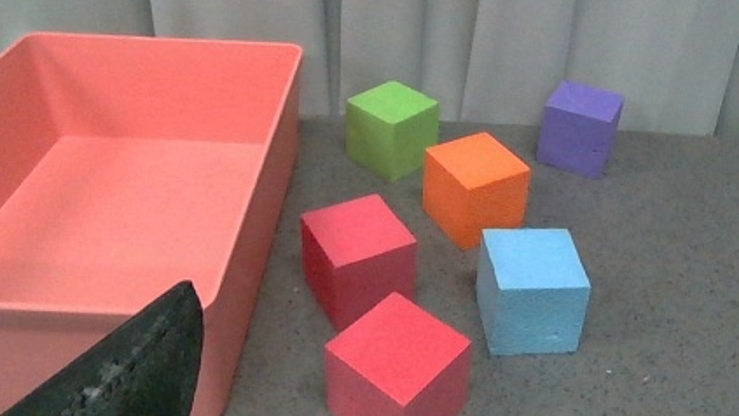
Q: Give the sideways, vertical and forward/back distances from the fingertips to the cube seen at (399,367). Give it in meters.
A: left 0.02, down 0.21, forward 0.20
